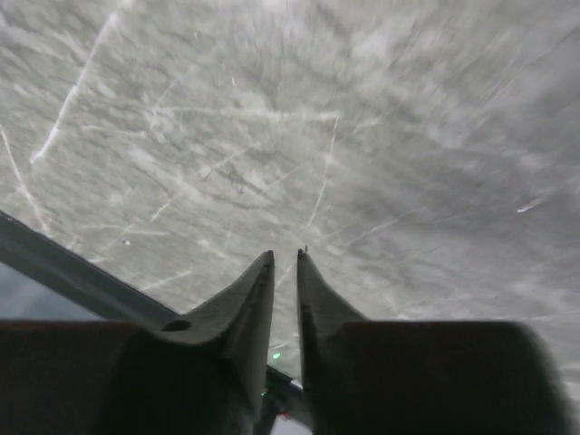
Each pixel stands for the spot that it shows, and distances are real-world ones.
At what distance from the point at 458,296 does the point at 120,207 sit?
0.721 ft

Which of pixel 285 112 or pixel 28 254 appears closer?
pixel 285 112

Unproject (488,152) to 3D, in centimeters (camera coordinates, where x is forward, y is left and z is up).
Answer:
(13.1, -7.1, 2.3)

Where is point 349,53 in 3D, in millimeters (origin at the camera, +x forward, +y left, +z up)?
(125, -18, 57)

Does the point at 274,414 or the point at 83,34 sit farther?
the point at 274,414

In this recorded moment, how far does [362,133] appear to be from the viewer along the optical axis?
144mm

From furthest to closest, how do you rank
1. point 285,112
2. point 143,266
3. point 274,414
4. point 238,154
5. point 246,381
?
1. point 274,414
2. point 143,266
3. point 238,154
4. point 285,112
5. point 246,381

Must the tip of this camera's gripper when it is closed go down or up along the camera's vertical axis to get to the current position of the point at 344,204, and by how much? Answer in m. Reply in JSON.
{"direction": "up", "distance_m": 0.024}

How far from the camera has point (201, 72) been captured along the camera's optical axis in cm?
15.0

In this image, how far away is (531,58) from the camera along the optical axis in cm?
10.7

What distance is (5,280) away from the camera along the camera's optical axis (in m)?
0.440

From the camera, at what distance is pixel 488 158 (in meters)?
0.133

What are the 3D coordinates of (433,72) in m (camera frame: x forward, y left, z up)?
(0.119, -0.046, 0.048)

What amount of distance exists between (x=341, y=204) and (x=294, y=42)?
0.076 metres

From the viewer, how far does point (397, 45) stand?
0.386 feet

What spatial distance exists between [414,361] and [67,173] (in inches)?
10.55

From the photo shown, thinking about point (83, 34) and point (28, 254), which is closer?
point (83, 34)

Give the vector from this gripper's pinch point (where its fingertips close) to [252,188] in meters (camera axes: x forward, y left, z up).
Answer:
(0.038, 0.018, 0.033)

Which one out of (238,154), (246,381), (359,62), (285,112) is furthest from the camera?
(238,154)

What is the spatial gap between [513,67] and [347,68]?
53 mm

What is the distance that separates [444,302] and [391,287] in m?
0.029

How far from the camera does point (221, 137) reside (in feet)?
0.559

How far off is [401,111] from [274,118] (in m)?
0.053

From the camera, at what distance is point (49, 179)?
252mm

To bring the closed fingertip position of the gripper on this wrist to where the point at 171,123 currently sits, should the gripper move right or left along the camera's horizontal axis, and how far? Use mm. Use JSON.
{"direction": "left", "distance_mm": 57}

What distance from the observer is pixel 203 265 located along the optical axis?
257mm

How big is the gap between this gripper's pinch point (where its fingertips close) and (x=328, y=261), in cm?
6.2
